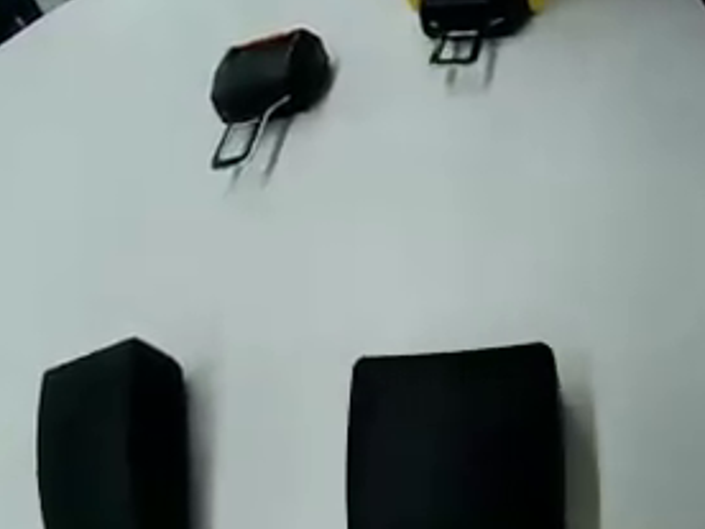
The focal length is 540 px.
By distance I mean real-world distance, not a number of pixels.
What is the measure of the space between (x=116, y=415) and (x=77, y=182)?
18.5 centimetres

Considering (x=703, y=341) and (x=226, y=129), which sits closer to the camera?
(x=703, y=341)

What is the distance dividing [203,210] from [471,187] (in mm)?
111

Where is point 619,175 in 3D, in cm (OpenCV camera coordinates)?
(8.9, -3.2, 16.7)

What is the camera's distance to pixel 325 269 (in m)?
0.182

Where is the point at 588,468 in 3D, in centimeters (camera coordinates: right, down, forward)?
(5.8, 5.1, 11.9)

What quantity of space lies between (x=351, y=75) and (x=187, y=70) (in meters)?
0.122

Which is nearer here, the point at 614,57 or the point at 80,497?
the point at 80,497

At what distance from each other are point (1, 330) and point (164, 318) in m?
0.116

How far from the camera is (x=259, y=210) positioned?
0.687 ft

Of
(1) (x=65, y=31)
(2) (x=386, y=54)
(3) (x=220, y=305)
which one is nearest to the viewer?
(3) (x=220, y=305)

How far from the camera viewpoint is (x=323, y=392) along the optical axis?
156 mm

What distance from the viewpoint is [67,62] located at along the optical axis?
42.9cm

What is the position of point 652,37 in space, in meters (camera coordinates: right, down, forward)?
(0.131, -0.107, 0.204)

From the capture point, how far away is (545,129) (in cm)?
18.8

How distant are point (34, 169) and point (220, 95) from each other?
166 millimetres

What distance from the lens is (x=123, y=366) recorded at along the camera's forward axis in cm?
15.0

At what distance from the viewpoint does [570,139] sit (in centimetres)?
18.2

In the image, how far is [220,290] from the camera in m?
0.193

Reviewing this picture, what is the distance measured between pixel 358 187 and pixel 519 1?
129 mm

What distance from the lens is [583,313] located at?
0.144 meters

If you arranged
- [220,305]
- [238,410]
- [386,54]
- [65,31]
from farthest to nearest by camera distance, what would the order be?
[65,31]
[386,54]
[220,305]
[238,410]

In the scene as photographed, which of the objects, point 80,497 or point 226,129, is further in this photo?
point 226,129
